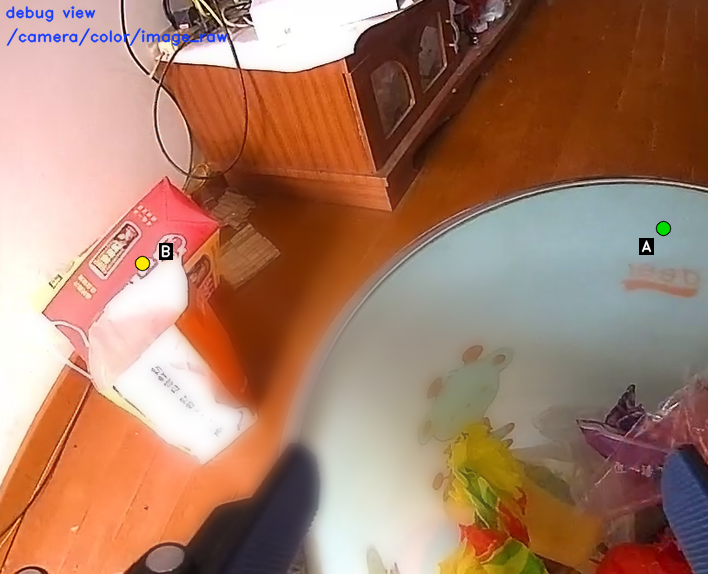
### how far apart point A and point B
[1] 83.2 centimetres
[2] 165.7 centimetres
[1]

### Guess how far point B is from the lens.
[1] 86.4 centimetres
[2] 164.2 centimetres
[1]

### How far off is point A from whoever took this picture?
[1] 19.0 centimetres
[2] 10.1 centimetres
[1]

